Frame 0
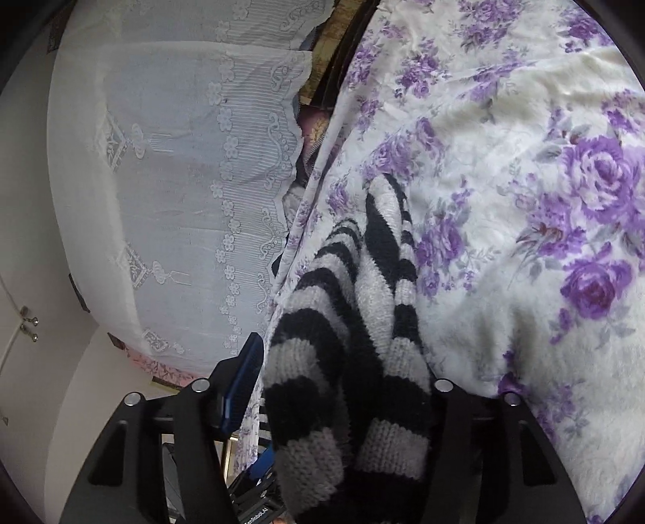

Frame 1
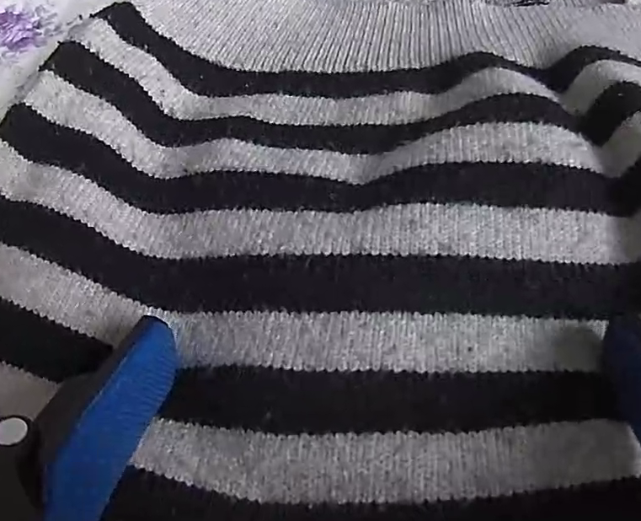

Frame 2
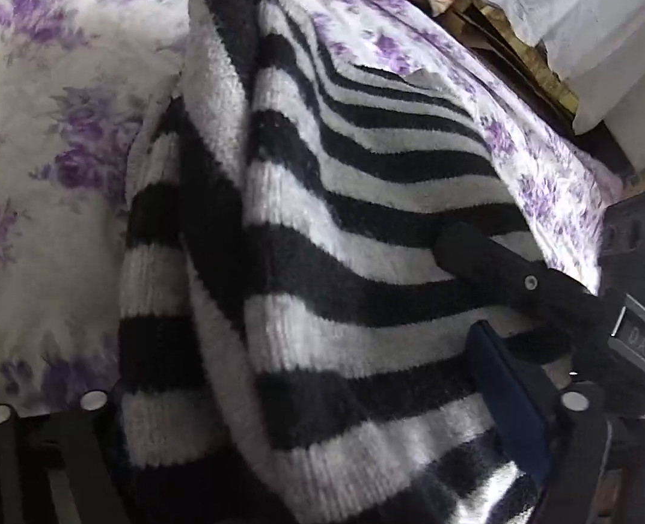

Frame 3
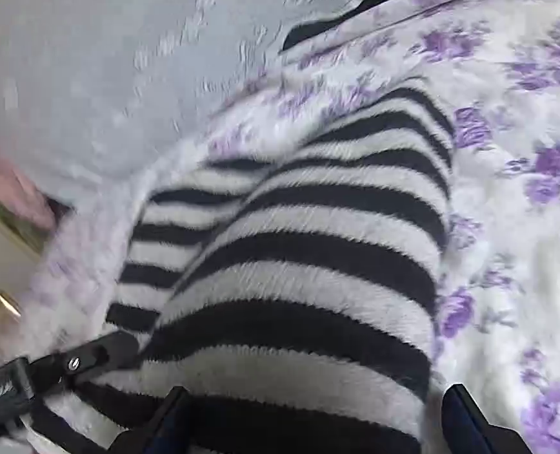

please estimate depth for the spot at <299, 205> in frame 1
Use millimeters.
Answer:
136 mm
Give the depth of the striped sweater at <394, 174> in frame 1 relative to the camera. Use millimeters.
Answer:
137 mm
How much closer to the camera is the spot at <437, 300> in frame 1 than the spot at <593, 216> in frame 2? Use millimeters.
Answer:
422 mm
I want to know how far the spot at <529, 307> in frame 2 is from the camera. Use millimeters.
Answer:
119 mm
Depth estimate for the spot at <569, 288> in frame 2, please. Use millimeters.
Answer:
112 mm
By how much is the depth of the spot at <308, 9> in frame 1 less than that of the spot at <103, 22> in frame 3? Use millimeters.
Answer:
390 mm
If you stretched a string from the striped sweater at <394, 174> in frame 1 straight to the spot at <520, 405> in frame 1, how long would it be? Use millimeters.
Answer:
70 mm
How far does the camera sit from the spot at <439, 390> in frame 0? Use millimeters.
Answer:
70 mm
